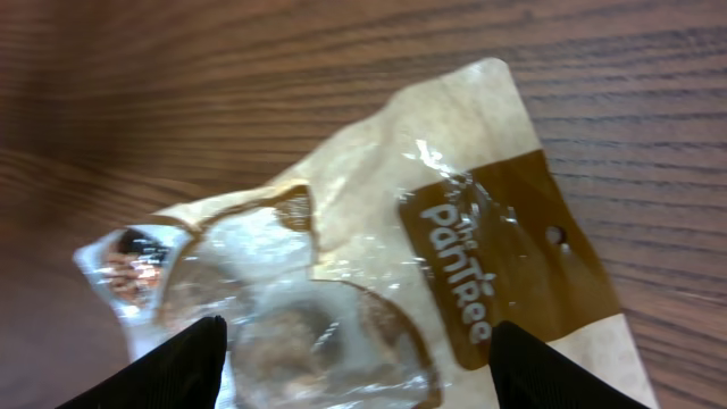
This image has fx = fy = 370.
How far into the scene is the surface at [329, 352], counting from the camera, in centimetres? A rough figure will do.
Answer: 17 cm
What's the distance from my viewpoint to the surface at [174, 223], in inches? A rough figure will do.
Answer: 7 in
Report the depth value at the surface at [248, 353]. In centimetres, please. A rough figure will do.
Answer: 18 cm
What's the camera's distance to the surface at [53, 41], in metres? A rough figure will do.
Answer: 0.26 m
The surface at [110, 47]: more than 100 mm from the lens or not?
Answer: yes
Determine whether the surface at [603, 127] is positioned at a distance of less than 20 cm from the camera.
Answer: yes
